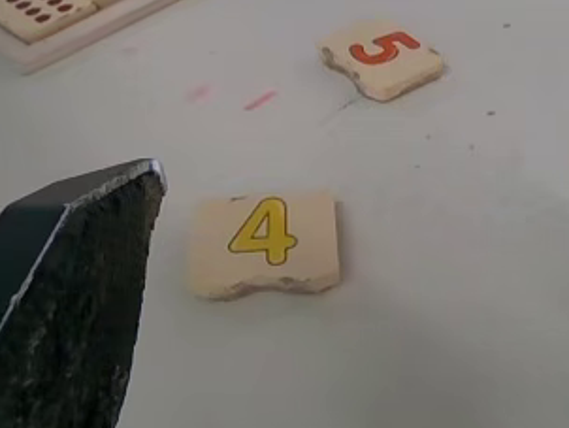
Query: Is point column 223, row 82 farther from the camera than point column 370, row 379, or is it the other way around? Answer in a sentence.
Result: Point column 223, row 82 is the farther one.
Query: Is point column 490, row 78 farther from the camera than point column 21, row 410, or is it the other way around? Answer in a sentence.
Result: Point column 490, row 78 is the farther one.
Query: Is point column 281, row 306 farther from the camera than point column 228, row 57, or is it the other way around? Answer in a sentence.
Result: Point column 228, row 57 is the farther one.
